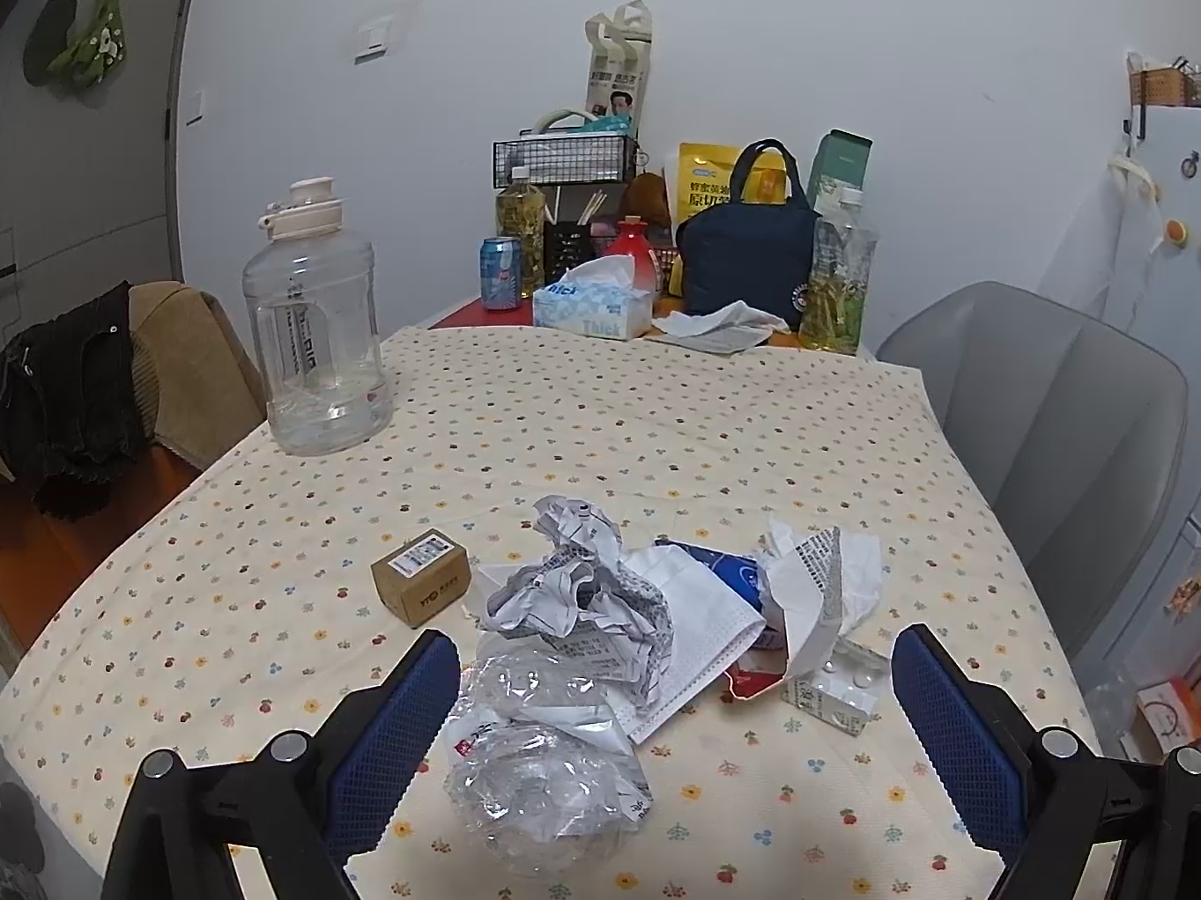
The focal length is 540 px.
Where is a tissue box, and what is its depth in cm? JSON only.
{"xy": [603, 316], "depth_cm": 64.1}
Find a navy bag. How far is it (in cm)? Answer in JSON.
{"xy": [750, 253], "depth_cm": 72.3}
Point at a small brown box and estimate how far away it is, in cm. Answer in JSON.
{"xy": [421, 579], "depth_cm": 24.6}
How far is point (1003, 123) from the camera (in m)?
0.812
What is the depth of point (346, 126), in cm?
89.2
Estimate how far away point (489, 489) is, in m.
0.365
